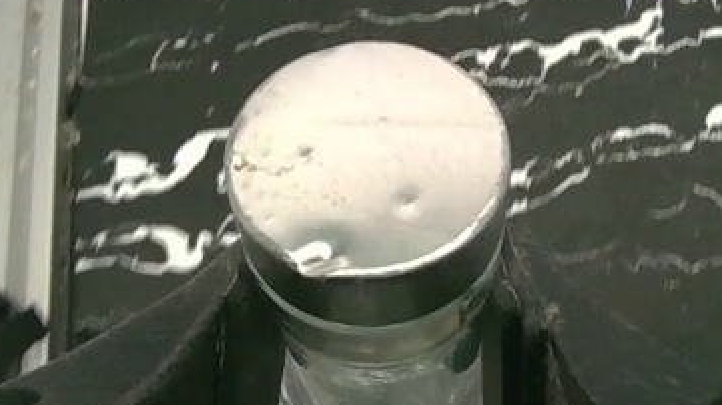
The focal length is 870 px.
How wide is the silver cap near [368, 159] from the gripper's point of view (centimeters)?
My estimate is 3.1 cm.

